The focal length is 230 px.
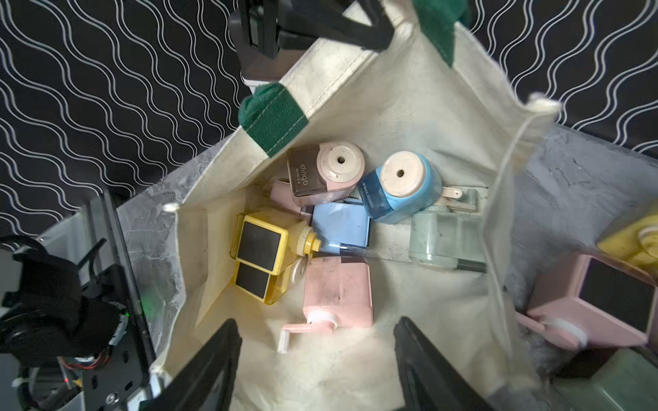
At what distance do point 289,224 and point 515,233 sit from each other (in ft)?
1.037

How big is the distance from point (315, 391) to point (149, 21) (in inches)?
22.88

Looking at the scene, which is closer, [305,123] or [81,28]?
[305,123]

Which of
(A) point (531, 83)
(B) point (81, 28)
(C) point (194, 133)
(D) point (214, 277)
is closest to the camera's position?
(D) point (214, 277)

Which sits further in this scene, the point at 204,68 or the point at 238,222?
the point at 204,68

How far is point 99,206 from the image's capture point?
1.545ft

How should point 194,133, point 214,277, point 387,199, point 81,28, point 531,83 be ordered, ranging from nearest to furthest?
point 214,277 → point 387,199 → point 81,28 → point 531,83 → point 194,133

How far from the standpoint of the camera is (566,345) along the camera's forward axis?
232 millimetres

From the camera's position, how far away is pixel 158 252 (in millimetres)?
394

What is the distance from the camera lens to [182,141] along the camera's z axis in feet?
1.785

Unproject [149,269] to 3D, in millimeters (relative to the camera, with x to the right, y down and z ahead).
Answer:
(-281, 102, 378)

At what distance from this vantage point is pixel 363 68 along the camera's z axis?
171mm

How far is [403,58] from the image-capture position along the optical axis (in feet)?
0.610

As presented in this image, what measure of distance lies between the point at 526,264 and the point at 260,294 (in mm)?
336

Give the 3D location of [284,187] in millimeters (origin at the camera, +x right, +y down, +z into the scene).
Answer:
(-51, -20, 322)

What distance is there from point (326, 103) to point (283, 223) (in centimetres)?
12.4

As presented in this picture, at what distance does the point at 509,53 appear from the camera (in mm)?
440

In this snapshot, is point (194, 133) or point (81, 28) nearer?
point (81, 28)

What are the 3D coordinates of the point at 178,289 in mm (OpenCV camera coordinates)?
(-216, 124, 350)

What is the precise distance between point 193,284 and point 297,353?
0.485 feet

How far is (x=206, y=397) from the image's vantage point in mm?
67

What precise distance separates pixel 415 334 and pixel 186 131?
0.607m

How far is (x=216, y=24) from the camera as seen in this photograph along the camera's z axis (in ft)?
1.536
